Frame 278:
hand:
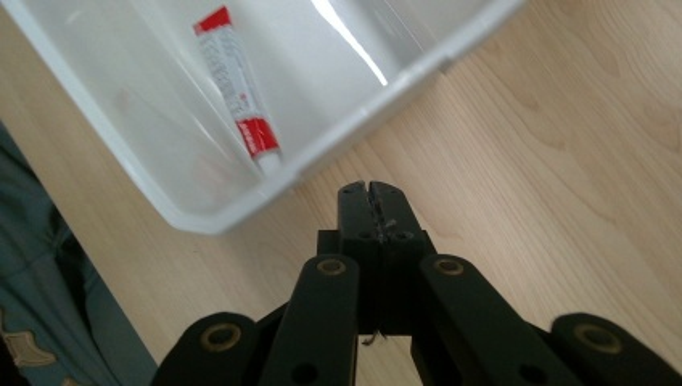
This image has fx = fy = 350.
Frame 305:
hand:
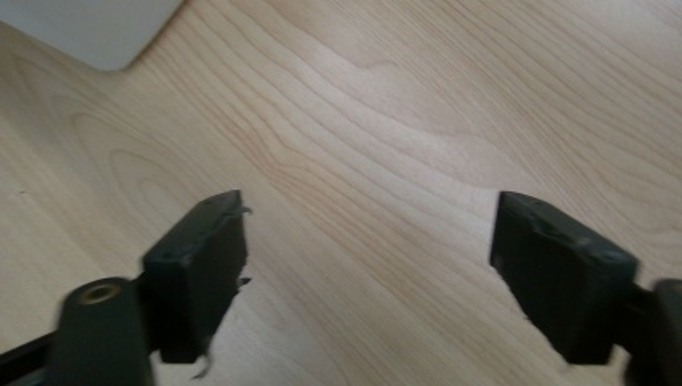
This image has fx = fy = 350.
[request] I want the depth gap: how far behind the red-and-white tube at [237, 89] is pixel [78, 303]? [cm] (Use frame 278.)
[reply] Close to 9.1 centimeters.
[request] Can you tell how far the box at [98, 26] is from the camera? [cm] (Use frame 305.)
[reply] 18.0 centimeters.
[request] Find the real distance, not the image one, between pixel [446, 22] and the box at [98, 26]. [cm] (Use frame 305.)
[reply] Approximately 17.8 centimeters.
